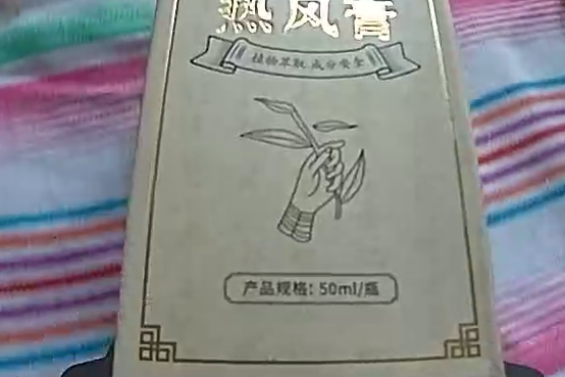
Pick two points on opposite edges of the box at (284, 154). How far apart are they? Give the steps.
Actual size ≈ 5.1 cm
Edge pixels: (136, 154), (473, 154)
Apparent size = 473 − 136 = 337 px
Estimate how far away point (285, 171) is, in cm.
9.0
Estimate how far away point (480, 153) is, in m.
0.153
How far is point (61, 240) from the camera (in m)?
0.129
